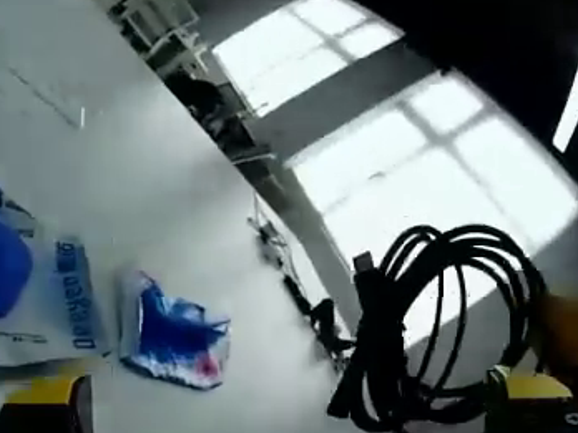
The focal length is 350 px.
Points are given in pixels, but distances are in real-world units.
Query: distance from the spot at (367, 173) to the spot at (47, 375)?
Result: 256.4 cm.
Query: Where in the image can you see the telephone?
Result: Not found.
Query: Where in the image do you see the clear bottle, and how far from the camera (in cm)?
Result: Not found.
Query: Where in the image do you see the small crumpled blue packet, and how far from the camera (in cm)?
Result: (175, 334), 29.6 cm
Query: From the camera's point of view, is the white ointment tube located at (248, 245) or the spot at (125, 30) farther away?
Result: White ointment tube not found.
Query: Where in the image can you see the white table?
Result: (12, 35)
